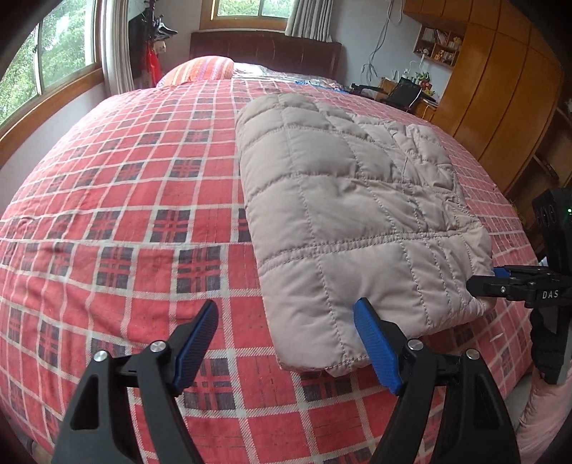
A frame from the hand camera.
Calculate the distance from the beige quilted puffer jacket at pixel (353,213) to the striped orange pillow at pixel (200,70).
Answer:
60.5in.
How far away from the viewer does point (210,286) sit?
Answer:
7.4in.
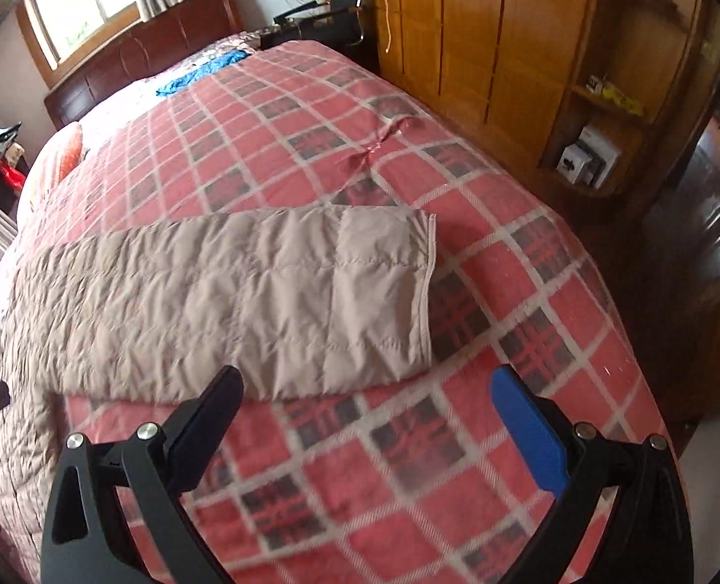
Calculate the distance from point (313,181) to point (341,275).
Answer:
4.2in.
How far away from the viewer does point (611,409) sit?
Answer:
5.7in.
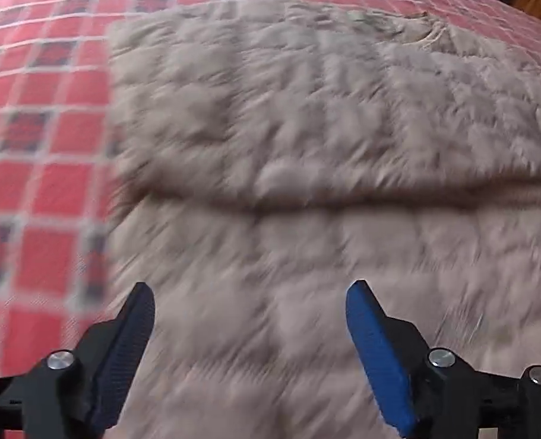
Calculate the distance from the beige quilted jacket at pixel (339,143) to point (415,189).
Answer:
2.2in.
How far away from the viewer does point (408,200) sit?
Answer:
8.6in.
